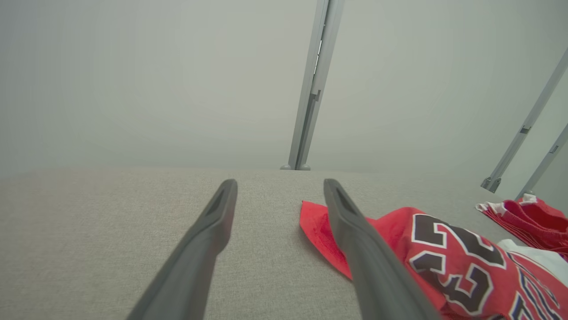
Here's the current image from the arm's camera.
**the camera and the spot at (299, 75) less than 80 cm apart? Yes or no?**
yes

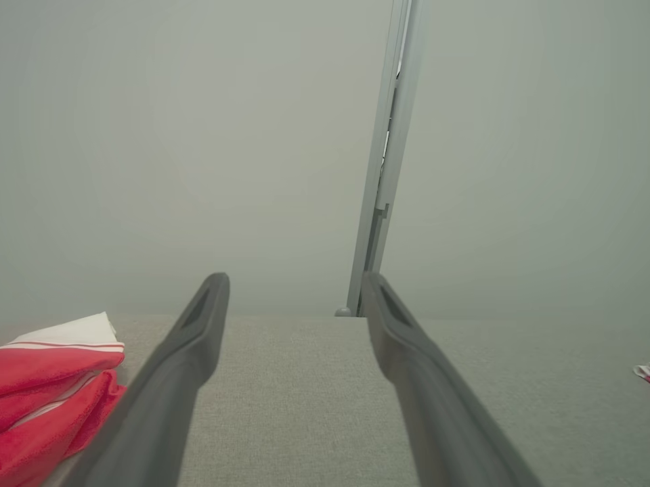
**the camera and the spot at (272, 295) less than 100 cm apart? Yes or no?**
yes

